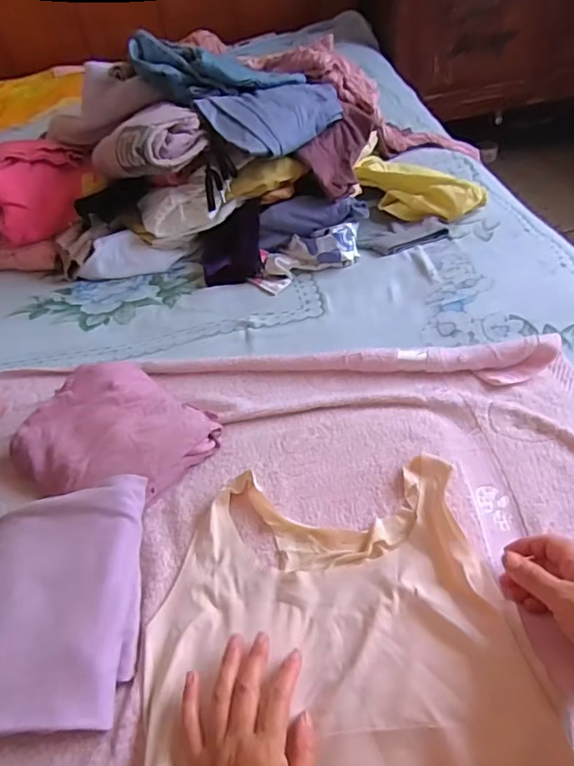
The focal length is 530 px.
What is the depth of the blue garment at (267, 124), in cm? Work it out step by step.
Edges: (208, 124), (341, 104)
Actual size ≈ 24.5 cm
Size in pixels = √((341 - 208)² + (124 - 104)²) = 134 px
Depth = focal length × actual size / size in pixels = 530 × 24.5 / 134 = 96.9 cm
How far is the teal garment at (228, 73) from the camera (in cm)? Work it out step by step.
Edges: (132, 36), (303, 83)
Actual size ≈ 32.4 cm
Size in pixels = √((303 - 132)² + (83 - 36)²) = 177 px
Depth = focal length × actual size / size in pixels = 530 × 32.4 / 177 = 97.0 cm
